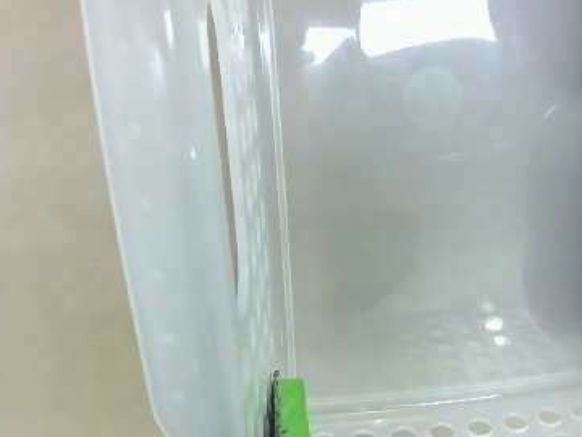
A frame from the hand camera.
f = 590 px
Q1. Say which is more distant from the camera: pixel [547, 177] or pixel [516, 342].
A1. Pixel [516, 342].

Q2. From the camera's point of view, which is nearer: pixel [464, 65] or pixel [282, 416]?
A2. Pixel [282, 416].

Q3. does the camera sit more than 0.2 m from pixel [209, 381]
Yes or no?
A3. No.

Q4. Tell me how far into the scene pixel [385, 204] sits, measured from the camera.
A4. Approximately 0.171 m.

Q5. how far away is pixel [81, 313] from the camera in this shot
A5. Approximately 0.184 m.

